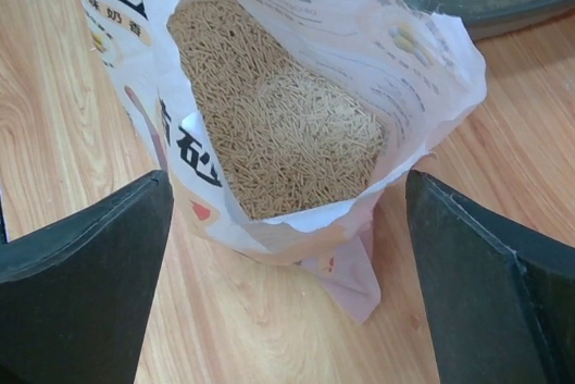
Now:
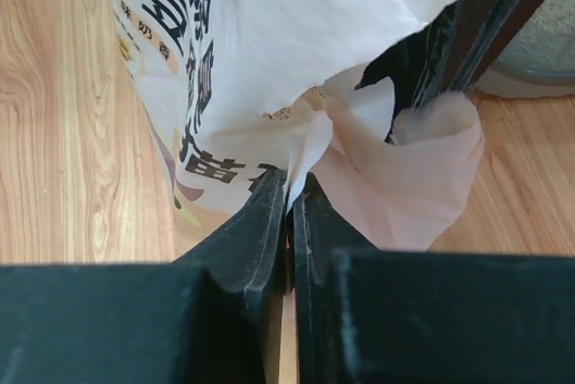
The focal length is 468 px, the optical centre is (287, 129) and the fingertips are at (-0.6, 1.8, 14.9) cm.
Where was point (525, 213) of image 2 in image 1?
[481, 147]
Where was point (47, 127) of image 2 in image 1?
[41, 144]
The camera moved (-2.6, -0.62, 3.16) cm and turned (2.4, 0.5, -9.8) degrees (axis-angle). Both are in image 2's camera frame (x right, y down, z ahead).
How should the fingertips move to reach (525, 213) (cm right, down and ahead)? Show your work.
Same point in image 1: (481, 147)
Lens distortion: small
With the camera's turn undone = (481, 147) rotated by (-2.4, -0.5, 9.8) degrees = (469, 199)
Disparity in x = 469 - 525 = -56 px
Pixels from centre = 469 - 287 = 182 px
Depth = (focal length * move right - pixels from centre * move ahead) / disparity = (468 * (-2.6) - 182 * 3.16) / (-56) = (-1216.8 - 575.12) / (-56) = -1791.92 / (-56) = 32.0 cm
Right of the camera: about 16.4 cm
Down from the camera: about 5.9 cm
From the fingertips = (right, down, depth) - fingertips = (16.4, 5.9, 32.0) - (-0.6, 1.8, 14.9) = (17.0, 4.1, 17.1) cm
Between the fingers? no
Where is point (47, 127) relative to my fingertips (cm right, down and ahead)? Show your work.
Same point in image 1: (41, 144)
Lens distortion: small
With the camera's turn undone = (41, 144) rotated by (-2.4, -0.5, 9.8) degrees = (35, 121)
Disparity in x = 35 - 47 = -12 px
Pixels from centre = 35 - 287 = -252 px
Depth = (focal length * move right - pixels from centre * move ahead) / disparity = (468 * (-2.6) - (-252) * 3.16) / (-12) = (-1216.8 - (-796.32)) / (-12) = -420.48 / (-12) = 35.0 cm
Right of the camera: about -18.1 cm
Down from the camera: about -0.1 cm
From the fingertips = (right, down, depth) - fingertips = (-18.1, -0.1, 35.0) - (-0.6, 1.8, 14.9) = (-17.5, -1.9, 20.1) cm
Between the fingers? no
